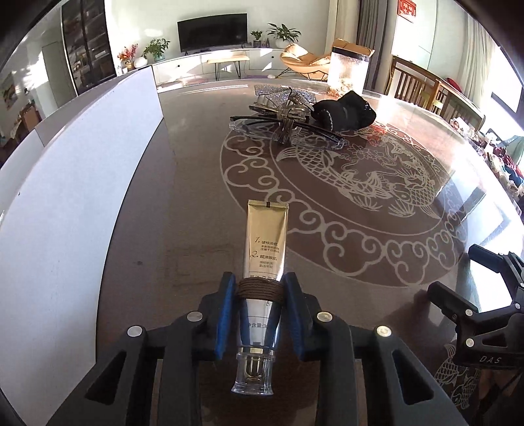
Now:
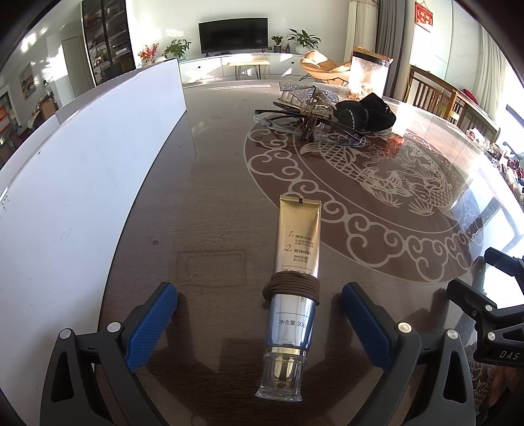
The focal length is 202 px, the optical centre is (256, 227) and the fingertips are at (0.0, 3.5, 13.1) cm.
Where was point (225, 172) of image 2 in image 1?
[202, 185]
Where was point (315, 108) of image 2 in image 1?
[291, 112]
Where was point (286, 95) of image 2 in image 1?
[262, 99]
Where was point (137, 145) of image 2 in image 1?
[116, 162]
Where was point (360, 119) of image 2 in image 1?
[338, 119]
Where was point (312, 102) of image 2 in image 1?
[288, 105]
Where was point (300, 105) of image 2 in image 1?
[276, 108]
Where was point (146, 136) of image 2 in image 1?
[125, 151]
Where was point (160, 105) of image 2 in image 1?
[136, 118]
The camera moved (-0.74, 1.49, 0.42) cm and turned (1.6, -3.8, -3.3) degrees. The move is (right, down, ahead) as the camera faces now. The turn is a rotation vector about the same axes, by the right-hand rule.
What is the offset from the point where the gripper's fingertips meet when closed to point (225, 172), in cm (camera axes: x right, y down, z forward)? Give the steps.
Match in image 1: (202, 185)
Lens distortion: small
Corrected for the turn = (202, 185) rotated by (-1.6, 3.8, 3.3) degrees = (219, 189)
Parallax in y = 189 - 172 = 17 px
Pixels from centre = 189 - 227 = -38 px
Depth = (focal length × move down - pixels from centre × move ahead) / parallax = (202 × 1.49 - (-38) × 0.42) / 17 = (300.98 - (-15.96)) / 17 = 316.94 / 17 = 18.6 cm
Right of the camera ≈ -3.0 cm
Down from the camera ≈ -5.3 cm
From the fingertips = (right, down, depth) - fingertips = (-3.0, -5.3, 18.6) - (0.0, 3.5, 13.1) = (-3.0, -8.8, 5.5) cm
If I closed now, would that point be between the fingertips? no
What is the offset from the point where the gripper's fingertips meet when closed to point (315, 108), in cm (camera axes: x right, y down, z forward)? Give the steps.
Match in image 1: (291, 112)
Lens distortion: too large to triangulate
Estimated depth ≈ 20.6 cm
Right of the camera ≈ 7.0 cm
Down from the camera ≈ -14.3 cm
From the fingertips = (right, down, depth) - fingertips = (7.0, -14.3, 20.6) - (0.0, 3.5, 13.1) = (7.0, -17.8, 7.5) cm
If I closed now, would that point be between the fingertips? no
